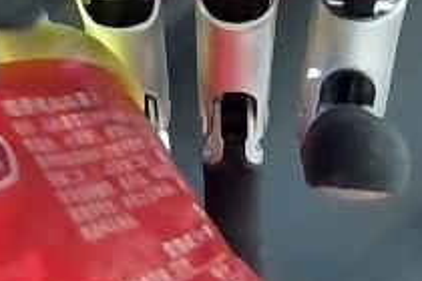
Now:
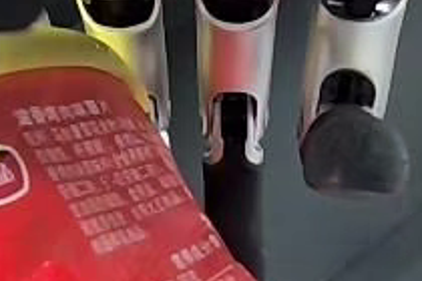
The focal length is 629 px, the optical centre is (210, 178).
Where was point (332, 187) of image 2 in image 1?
on the gripper
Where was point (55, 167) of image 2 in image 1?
moved
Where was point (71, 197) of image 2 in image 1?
moved
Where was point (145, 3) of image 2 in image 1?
on the gripper
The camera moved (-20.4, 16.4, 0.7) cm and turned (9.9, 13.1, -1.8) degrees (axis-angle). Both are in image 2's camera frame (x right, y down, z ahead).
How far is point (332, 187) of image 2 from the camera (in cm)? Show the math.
In image 1: it moves with the camera, so can't triangulate
Estimated depth ≈ 12.6 cm
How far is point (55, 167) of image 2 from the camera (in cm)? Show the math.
In image 1: it moved, so can't triangulate
Estimated depth ≈ 10.3 cm
